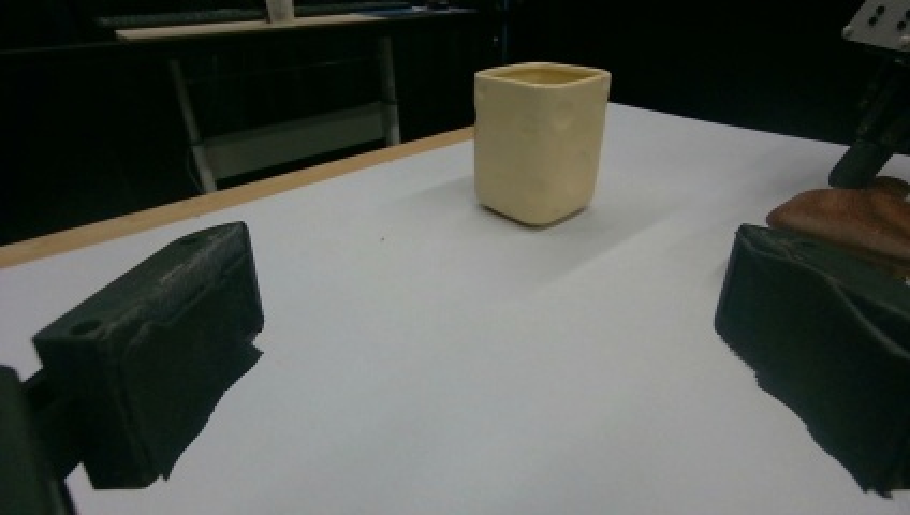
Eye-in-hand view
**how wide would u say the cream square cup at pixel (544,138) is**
3.9 inches

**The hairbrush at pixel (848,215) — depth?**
11.6 inches

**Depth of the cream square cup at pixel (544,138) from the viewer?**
12.8 inches

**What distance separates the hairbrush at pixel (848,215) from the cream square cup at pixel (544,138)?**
7.9 inches

